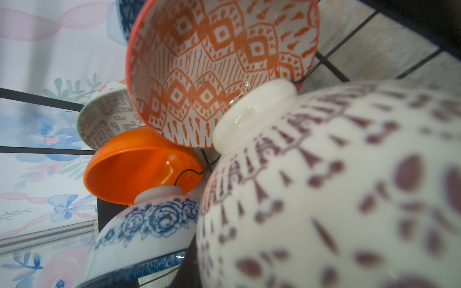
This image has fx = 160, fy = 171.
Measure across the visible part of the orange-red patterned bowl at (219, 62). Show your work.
True size ~ 11.5 cm
Edge pixels: (125, 74), (305, 74)
Size in pixels = 305 - 125 = 180 px
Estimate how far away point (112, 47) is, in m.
0.28
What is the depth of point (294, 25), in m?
0.10
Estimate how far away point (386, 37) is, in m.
0.10
